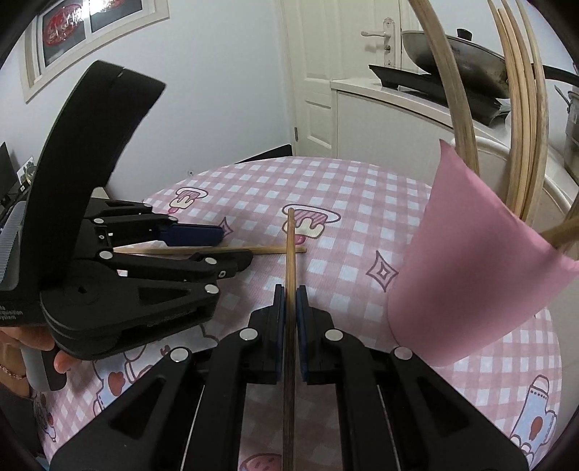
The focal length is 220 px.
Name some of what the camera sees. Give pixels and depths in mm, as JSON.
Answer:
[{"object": "slim round bamboo chopstick", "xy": [290, 246], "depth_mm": 150}]

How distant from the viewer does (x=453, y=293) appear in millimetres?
65

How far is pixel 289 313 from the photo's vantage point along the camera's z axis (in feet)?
0.37

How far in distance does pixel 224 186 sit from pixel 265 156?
4.845 ft

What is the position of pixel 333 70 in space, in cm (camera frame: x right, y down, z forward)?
(23.5, -85.7, 90.8)

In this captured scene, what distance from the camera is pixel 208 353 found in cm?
7.1

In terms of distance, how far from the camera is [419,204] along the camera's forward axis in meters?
0.20

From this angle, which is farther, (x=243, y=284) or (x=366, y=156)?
(x=366, y=156)

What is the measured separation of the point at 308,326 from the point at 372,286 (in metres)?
0.08

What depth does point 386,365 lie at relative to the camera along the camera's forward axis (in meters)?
0.07

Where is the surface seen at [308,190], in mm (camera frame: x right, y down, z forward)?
(21, -48, 229)

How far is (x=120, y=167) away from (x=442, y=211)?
159.0 cm

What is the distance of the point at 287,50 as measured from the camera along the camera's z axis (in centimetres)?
107.1

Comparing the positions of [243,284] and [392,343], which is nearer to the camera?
[392,343]

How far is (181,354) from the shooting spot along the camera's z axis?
0.06 m

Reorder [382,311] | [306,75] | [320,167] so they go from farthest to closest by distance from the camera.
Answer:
[306,75]
[320,167]
[382,311]

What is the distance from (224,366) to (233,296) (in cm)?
9.3

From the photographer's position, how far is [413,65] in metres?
0.55
